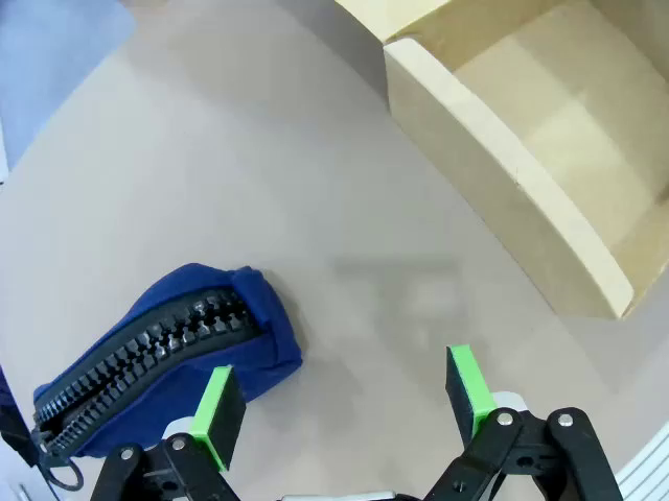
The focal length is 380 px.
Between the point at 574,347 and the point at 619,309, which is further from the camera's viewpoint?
the point at 574,347

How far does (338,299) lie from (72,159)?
0.299 meters

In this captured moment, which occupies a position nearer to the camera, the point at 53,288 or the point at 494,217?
the point at 494,217

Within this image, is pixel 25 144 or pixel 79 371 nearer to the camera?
pixel 79 371

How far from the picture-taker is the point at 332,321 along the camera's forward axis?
0.823 ft

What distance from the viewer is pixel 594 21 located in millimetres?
239

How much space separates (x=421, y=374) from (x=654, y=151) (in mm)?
264

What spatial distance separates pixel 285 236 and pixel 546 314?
0.189m

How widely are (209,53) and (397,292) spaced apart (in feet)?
0.857

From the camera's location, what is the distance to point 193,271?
19.2cm

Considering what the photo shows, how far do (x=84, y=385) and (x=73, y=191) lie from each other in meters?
0.222

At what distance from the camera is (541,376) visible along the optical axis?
0.734ft

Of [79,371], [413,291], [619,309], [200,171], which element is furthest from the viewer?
[200,171]

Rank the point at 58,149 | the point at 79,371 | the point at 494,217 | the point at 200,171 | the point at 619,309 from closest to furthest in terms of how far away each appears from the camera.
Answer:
the point at 619,309, the point at 79,371, the point at 494,217, the point at 200,171, the point at 58,149

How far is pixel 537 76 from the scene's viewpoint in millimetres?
244

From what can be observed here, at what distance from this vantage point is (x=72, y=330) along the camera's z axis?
0.285 m

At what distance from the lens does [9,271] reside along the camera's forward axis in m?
0.309

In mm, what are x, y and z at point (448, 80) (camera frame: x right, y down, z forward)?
(57, -88, 169)

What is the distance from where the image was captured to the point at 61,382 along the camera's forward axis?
0.557 feet

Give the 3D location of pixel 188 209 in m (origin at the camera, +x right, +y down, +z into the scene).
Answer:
(-0.113, -0.037, 0.277)

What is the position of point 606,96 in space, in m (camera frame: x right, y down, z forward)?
(0.223, -0.131, 0.233)

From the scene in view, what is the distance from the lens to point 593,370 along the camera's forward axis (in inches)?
8.54

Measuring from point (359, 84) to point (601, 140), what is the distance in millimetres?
196
